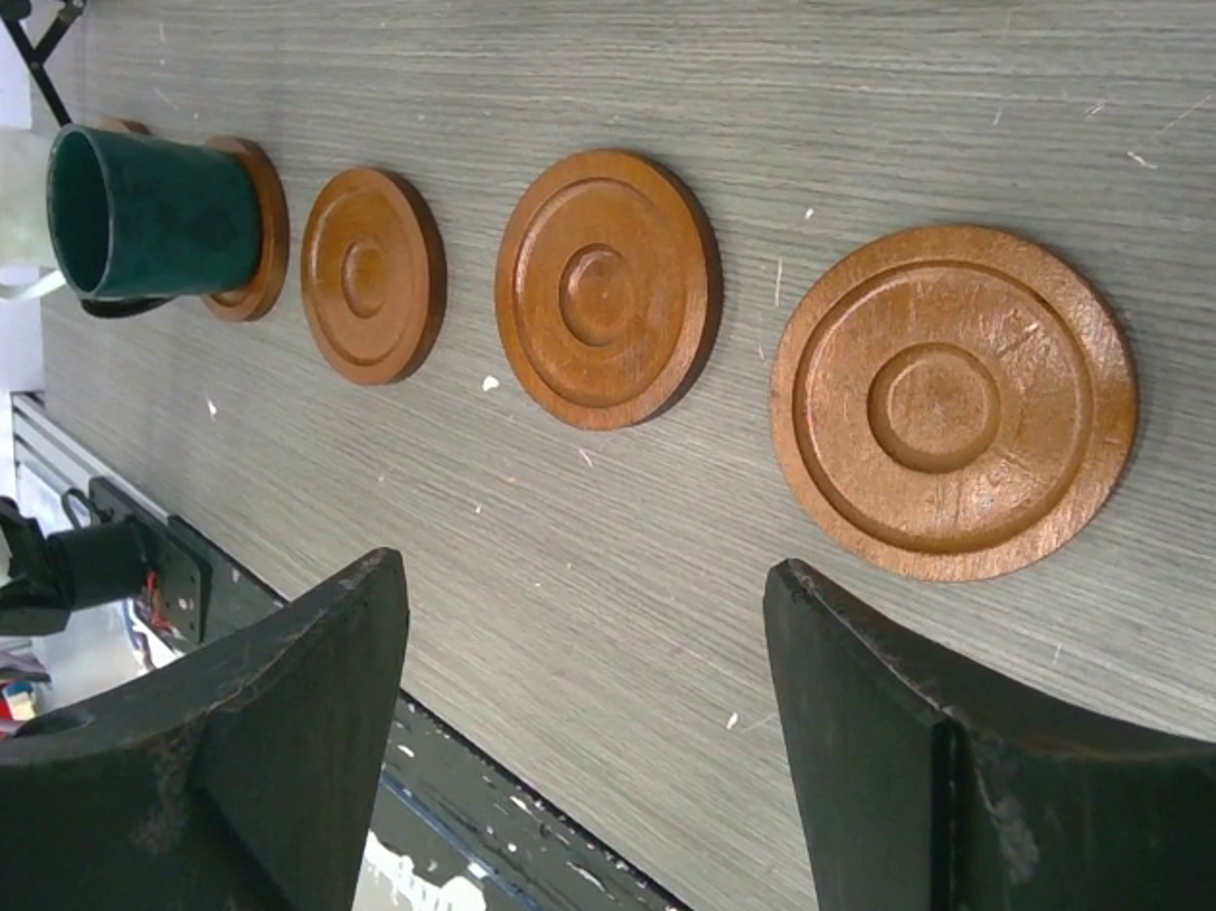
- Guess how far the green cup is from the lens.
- That's 17.3 inches.
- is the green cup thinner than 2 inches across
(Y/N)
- N
